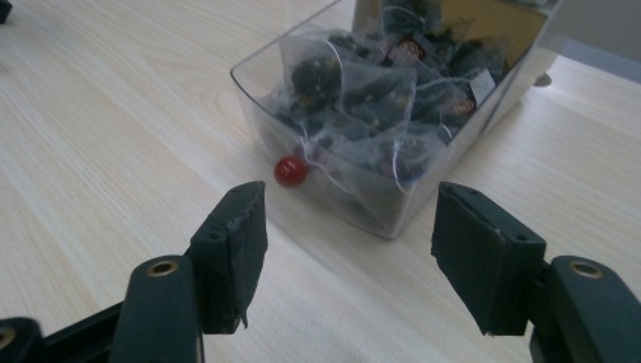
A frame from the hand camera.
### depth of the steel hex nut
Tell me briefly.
I'd need a view that shows the steel hex nut, and this one doesn't.

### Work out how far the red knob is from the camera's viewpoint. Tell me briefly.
I'd estimate 17.2 centimetres.

